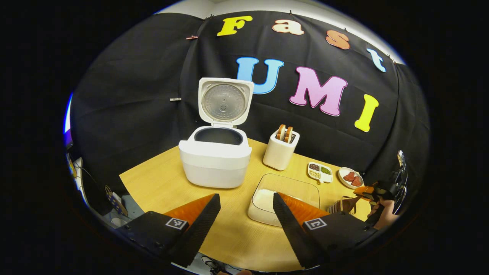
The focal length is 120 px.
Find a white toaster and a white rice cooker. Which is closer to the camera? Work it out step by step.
White toaster: pixel (280, 153), depth: about 52.3 cm
White rice cooker: pixel (214, 162), depth: about 32.5 cm
Compare the depths: 32.5 < 52.3
Closer to the camera: white rice cooker
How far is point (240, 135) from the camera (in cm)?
52.0
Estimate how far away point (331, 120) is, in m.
0.644
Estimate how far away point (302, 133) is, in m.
0.754
